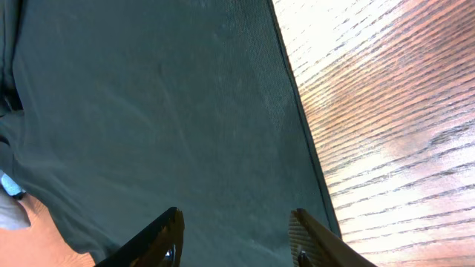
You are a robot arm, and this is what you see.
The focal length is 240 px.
1. Depth to the black fabric near 159,125, please. In cm, please. Reply in plain English.
The camera is 22.4 cm from the black fabric near 159,125.
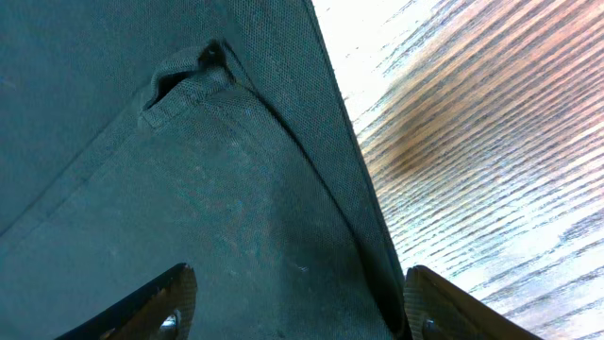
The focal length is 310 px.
2. Depth to the black fabric near 195,169, please. In cm, please. Reply in plain English.
The camera is 15.7 cm from the black fabric near 195,169.
